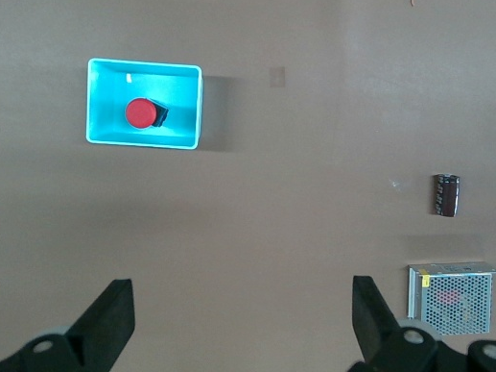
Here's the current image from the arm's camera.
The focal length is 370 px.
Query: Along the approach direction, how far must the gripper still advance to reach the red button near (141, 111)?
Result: approx. 31.2 centimetres
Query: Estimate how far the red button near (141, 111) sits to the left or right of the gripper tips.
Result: left 15.1 centimetres
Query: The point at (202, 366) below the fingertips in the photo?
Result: yes
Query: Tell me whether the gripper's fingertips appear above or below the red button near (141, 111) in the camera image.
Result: below
